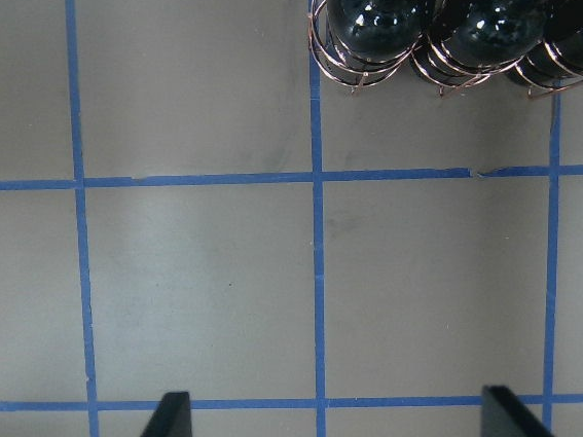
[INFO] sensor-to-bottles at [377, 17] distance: 29.4 centimetres
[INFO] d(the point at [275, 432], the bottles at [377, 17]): 41.9 centimetres
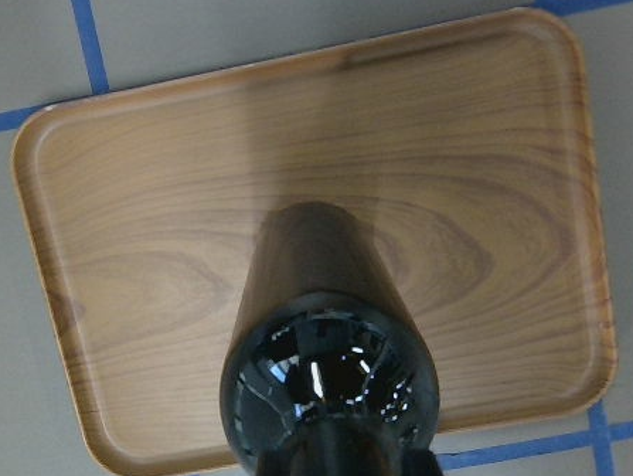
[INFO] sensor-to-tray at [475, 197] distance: 36.2 centimetres
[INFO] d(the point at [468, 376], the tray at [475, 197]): 10.3 centimetres
